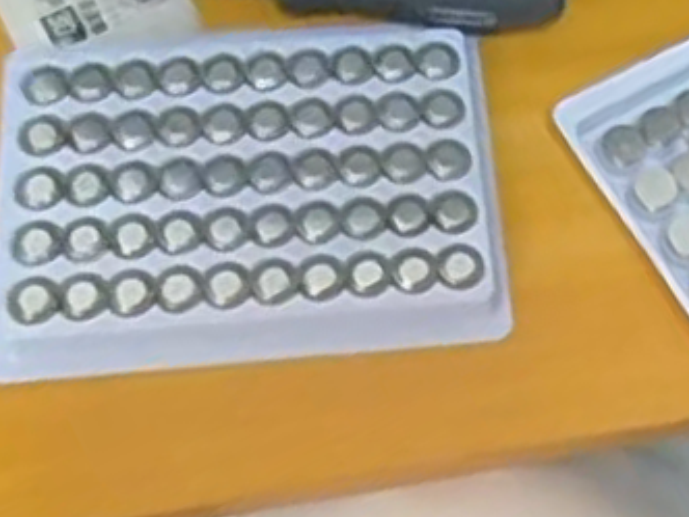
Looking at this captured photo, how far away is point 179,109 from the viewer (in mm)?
360

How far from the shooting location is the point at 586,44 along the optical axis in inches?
15.42

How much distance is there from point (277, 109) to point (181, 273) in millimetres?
53

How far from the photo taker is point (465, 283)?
0.336 m

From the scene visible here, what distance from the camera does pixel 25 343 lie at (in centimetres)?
33.5

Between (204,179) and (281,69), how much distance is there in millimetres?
38

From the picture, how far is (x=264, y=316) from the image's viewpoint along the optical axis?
33.6 centimetres

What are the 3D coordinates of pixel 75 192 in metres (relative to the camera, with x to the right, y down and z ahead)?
(-0.068, -0.017, 0.350)

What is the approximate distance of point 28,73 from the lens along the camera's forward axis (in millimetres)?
370

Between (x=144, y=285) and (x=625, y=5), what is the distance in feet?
0.549

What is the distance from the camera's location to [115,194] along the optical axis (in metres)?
0.350

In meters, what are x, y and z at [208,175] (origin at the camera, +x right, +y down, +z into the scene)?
(-0.035, -0.022, 0.352)

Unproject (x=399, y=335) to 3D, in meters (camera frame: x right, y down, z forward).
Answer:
(0.014, 0.019, 0.334)

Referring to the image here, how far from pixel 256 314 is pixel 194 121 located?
0.058 metres

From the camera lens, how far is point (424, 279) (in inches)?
13.27

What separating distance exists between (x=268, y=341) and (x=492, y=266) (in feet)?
0.192

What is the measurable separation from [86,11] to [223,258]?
9.1cm

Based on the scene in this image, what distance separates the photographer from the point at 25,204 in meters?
0.350
